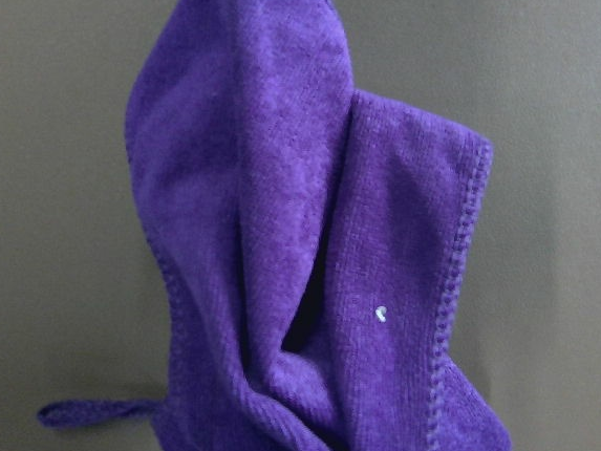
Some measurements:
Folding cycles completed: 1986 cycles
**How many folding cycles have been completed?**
1986 cycles

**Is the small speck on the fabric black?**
No, the speck is white.

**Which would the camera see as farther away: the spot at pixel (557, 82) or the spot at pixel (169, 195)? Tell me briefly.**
I'd go with the spot at pixel (557, 82).

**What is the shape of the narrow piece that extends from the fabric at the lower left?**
It is shaped like an elongated loop.

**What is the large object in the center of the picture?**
It is a purple cloth with stitched edges.

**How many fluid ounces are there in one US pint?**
There are 16 US fluid ounces in one US pint.

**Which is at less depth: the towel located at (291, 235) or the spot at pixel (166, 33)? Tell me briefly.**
That's the towel located at (291, 235).

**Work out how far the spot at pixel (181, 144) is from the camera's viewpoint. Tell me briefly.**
Its depth is about 148 millimeters.

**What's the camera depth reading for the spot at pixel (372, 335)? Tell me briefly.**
142 millimeters from the camera.

